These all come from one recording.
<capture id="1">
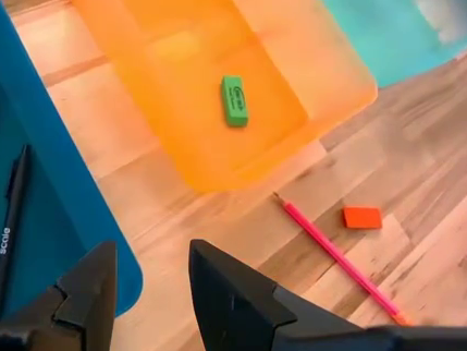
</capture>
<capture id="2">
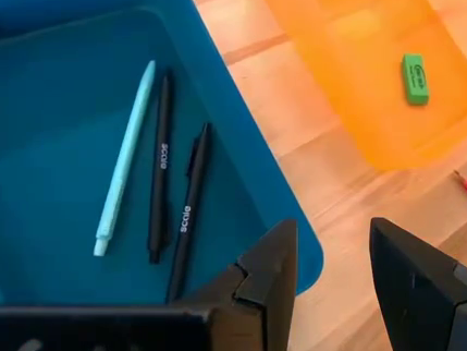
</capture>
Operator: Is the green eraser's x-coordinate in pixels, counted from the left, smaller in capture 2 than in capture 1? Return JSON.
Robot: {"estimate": "no"}
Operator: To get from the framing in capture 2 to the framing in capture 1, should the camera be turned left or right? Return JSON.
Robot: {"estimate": "right"}
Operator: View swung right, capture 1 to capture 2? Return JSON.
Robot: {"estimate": "no"}
